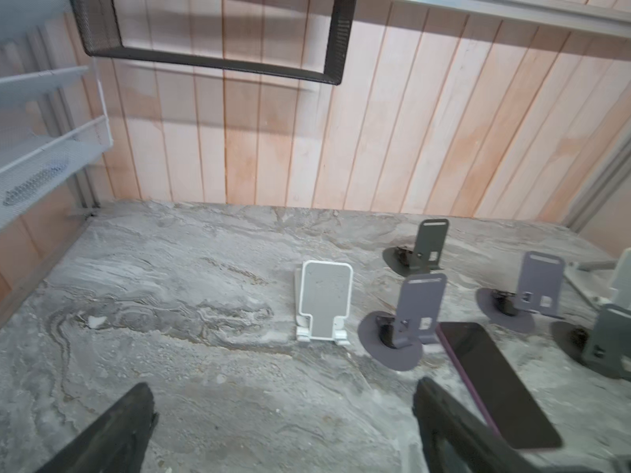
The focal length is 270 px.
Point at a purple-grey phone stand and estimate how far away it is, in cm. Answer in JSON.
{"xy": [383, 345], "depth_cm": 35.5}
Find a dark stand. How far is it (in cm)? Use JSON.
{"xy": [418, 261], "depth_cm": 45.2}
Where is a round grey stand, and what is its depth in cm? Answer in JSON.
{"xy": [520, 324], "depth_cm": 41.4}
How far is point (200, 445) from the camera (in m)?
0.251
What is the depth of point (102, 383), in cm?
28.4
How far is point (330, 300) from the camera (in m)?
0.347
